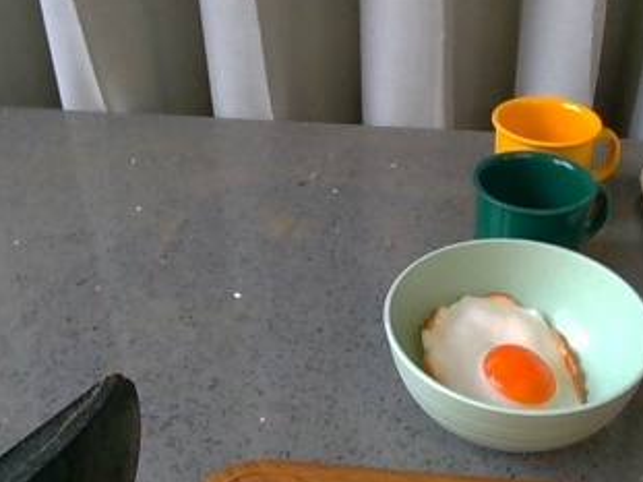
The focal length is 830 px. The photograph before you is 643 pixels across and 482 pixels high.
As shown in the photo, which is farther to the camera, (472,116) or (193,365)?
(472,116)

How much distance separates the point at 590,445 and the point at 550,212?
0.128 metres

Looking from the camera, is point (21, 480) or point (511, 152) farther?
point (511, 152)

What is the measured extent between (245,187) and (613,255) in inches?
10.49

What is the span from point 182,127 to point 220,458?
1.234ft

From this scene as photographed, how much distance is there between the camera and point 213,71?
700mm

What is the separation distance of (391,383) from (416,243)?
0.443 ft

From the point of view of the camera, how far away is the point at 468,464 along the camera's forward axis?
1.254 ft

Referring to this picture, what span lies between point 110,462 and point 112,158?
592 millimetres

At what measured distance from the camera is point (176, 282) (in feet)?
1.693

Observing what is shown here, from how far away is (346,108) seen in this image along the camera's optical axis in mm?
731

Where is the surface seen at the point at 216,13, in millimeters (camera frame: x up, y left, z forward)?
(179, 82, 657)

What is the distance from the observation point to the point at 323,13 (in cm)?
68.0

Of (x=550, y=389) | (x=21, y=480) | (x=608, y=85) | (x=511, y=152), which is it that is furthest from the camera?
(x=608, y=85)

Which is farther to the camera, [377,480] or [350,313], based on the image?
[350,313]

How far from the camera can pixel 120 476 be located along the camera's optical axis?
3.83 inches

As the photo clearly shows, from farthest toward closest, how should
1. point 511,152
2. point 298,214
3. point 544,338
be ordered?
1. point 298,214
2. point 511,152
3. point 544,338

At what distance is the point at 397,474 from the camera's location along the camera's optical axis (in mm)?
364

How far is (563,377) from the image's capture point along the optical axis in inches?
16.00

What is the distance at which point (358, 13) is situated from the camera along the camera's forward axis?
0.671m

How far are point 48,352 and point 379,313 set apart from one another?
184 millimetres

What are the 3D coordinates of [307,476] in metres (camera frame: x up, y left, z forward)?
(-0.103, 0.006, 0.365)

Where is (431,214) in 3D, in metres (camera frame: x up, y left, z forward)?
(0.019, -0.077, 0.575)
